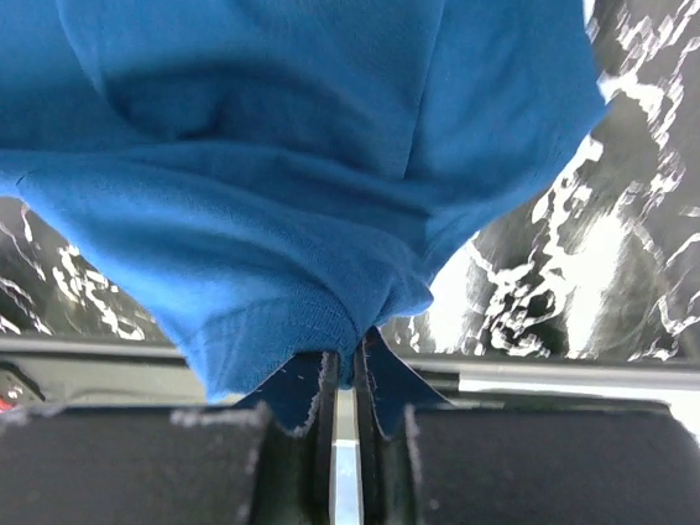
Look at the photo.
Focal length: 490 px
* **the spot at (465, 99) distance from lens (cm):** 23.0
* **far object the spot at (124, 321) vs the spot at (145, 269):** spot at (124, 321)
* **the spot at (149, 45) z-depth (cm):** 22.9
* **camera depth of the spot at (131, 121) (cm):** 25.7
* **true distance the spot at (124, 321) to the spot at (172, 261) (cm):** 24.7
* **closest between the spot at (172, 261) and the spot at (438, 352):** spot at (172, 261)
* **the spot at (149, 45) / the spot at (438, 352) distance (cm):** 28.3
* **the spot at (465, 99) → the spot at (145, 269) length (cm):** 16.5
